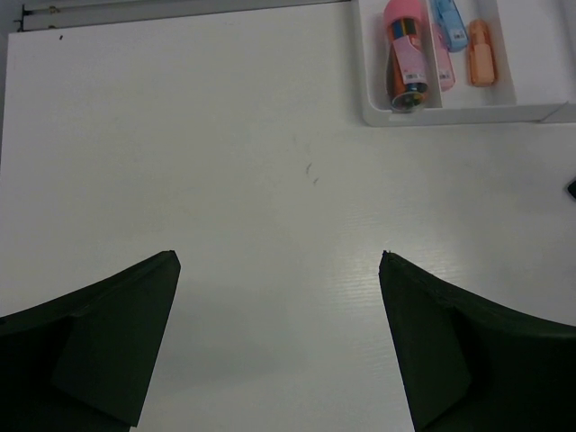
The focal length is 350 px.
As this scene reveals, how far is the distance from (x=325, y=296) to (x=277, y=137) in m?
0.18

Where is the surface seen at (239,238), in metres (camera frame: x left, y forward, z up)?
(0.055, 0.379, -0.024)

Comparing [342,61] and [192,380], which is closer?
[192,380]

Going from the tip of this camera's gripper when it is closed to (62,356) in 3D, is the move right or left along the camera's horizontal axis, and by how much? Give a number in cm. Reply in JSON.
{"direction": "left", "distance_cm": 4.3}

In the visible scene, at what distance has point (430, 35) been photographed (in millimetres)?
395

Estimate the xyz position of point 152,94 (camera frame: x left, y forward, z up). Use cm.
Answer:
(16.5, 41.7, 14.5)

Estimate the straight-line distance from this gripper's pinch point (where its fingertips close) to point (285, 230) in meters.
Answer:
0.23

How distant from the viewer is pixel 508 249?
37.5cm

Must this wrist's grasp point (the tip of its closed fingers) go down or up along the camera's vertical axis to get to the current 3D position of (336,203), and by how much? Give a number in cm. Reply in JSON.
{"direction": "up", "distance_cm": 3.2}

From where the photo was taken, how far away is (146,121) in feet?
1.34

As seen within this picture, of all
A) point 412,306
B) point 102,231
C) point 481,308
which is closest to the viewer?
point 481,308

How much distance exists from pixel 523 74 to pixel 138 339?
490 millimetres

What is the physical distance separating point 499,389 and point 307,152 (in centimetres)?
35.1

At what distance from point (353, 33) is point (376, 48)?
0.117 feet

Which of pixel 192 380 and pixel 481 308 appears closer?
pixel 481 308

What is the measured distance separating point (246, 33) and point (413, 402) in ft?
1.45

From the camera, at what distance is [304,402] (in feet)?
1.13

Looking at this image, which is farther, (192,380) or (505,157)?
(505,157)

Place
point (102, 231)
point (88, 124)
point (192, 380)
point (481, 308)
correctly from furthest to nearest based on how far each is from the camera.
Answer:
point (88, 124) → point (102, 231) → point (192, 380) → point (481, 308)

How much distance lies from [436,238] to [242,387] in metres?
0.25

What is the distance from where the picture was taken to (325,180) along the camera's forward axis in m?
0.39

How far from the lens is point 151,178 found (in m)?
0.40

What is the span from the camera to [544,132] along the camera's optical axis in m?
0.40

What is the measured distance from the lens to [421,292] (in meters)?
0.10

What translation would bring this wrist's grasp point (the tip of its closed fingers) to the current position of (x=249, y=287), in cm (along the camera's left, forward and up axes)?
(3.7, 21.9, -5.6)

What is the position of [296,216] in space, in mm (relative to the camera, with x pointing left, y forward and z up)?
(-6, 384, 0)

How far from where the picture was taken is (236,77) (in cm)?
42.0
